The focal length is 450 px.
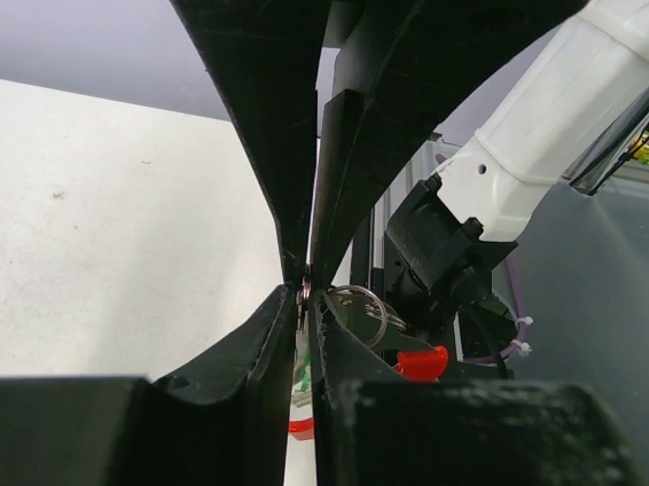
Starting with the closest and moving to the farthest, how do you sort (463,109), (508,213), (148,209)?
(508,213) → (148,209) → (463,109)

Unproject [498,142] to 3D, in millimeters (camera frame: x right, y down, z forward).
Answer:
(114, -66, 298)

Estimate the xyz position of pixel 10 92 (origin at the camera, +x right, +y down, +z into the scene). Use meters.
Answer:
(-0.401, -0.193, 0.563)

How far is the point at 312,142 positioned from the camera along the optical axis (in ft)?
0.316

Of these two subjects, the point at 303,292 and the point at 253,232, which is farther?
the point at 253,232

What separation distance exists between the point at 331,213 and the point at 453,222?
0.739 feet

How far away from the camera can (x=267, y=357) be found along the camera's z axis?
0.092 metres

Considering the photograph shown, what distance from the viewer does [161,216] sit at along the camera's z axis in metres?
0.474

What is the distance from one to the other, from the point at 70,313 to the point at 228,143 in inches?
11.03

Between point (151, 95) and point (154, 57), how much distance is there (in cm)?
5.9

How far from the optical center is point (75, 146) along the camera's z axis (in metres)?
0.520

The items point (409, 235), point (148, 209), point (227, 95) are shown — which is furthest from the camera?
point (148, 209)

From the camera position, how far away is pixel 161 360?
0.373m

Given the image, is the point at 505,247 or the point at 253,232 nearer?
the point at 505,247

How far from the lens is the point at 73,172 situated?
1.616 feet

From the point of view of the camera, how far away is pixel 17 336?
1.196 ft

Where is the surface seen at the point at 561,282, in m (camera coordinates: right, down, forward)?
(0.268, 0.045, 0.513)

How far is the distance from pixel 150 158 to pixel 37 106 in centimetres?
17.5

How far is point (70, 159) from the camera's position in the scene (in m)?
0.505

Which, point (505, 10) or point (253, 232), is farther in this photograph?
point (253, 232)

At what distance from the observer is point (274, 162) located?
0.100 metres

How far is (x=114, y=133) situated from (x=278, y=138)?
0.527 metres

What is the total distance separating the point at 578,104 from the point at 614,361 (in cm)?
31.1
